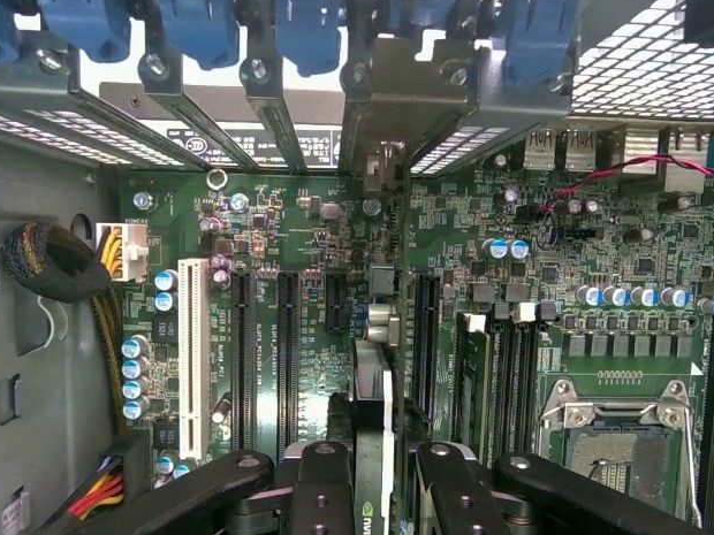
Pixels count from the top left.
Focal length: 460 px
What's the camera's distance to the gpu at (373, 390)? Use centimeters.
13.6
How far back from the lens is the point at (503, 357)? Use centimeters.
20.8
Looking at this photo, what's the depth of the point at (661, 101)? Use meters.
0.151
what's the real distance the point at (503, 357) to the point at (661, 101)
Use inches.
4.6
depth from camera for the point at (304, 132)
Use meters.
0.201
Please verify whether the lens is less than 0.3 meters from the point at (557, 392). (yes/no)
yes
